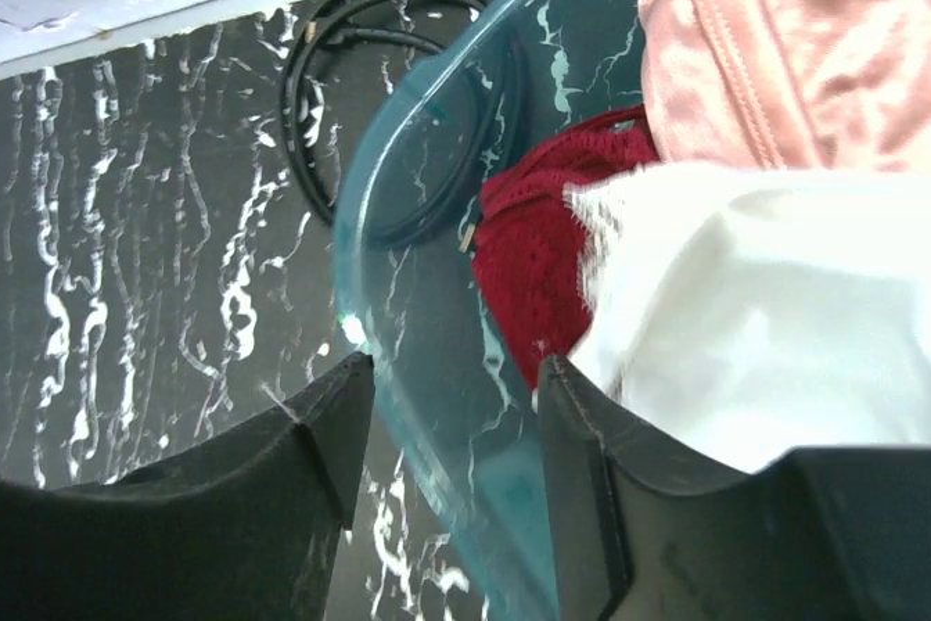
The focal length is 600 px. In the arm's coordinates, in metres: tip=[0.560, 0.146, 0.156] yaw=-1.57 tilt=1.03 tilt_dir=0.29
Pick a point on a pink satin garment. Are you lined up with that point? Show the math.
Pink satin garment: pixel (892, 53)
Spot straight below the gripper: (584, 358)
Gap right in the picture ≈ 0.107 m
Gap up in the picture ≈ 0.085 m
Picture right, in the arm's axes = (cos(yaw), sin(yaw)) = (cos(-1.57), sin(-1.57)) = (0.001, -1.000)
Picture up, in the arm's axes = (-sin(yaw), cos(yaw)) = (1.000, 0.001)
Move = gap right × picture right + gap up × picture up = 0.107 × (0.001, -1.000) + 0.085 × (1.000, 0.001) = (0.085, -0.107) m
New position = tip + move = (0.560, 0.146) + (0.085, -0.107) = (0.645, 0.039) m
Length of the move = √(0.085² + (-0.107)²) = 0.137 m
Lined up (within 0.02 m)? 0.137 ≥ 0.02, so no
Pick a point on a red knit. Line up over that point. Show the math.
Red knit: pixel (539, 247)
Spot straight below the gripper: (584, 358)
Gap right in the picture ≈ -0.005 m
Gap up in the picture ≈ 0.043 m
Picture right, in the arm's axes = (cos(yaw), sin(yaw)) = (cos(-1.57), sin(-1.57)) = (0.001, -1.000)
Picture up, in the arm's axes = (-sin(yaw), cos(yaw)) = (1.000, 0.001)
Move = gap right × picture right + gap up × picture up = -0.005 × (0.001, -1.000) + 0.043 × (1.000, 0.001) = (0.043, 0.005) m
New position = tip + move = (0.560, 0.146) + (0.043, 0.005) = (0.603, 0.151) m
Length of the move = √(0.043² + 0.005²) = 0.043 m
Lined up before moving (within 0.02 m)? 0.043 ≥ 0.02, so no
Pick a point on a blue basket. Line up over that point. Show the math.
Blue basket: pixel (366, 221)
Spot straight below the gripper: (584, 358)
Gap right in the picture ≈ -0.056 m
Gap up in the picture ≈ 0.050 m
Picture right, in the arm's axes = (cos(yaw), sin(yaw)) = (cos(-1.57), sin(-1.57)) = (0.001, -1.000)
Picture up, in the arm's axes = (-sin(yaw), cos(yaw)) = (1.000, 0.001)
Move = gap right × picture right + gap up × picture up = -0.056 × (0.001, -1.000) + 0.050 × (1.000, 0.001) = (0.050, 0.056) m
New position = tip + move = (0.560, 0.146) + (0.050, 0.056) = (0.610, 0.202) m
Length of the move = √(0.050² + 0.056²) = 0.075 m
Lined up before moving (within 0.02 m)? 0.075 ≥ 0.02, so no
